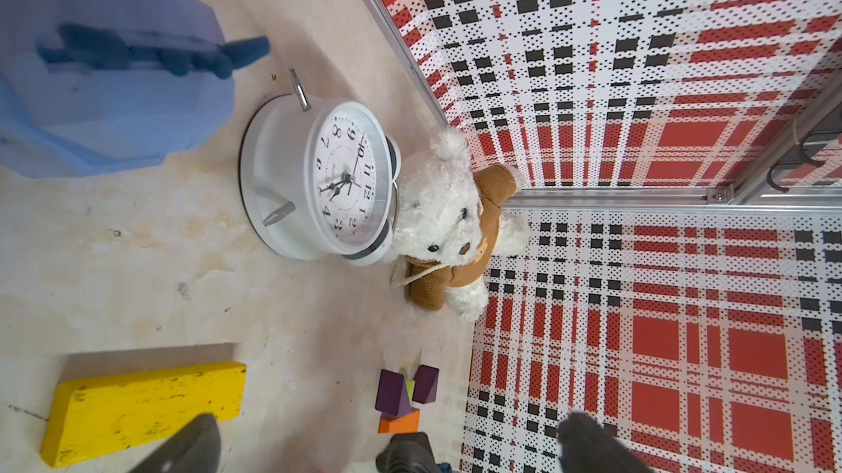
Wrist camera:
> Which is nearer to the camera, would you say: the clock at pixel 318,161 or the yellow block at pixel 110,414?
That would be the yellow block.
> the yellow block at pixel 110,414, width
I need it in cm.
The yellow block at pixel 110,414: about 3.2 cm.
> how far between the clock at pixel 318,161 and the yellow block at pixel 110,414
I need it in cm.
16.0 cm or so.
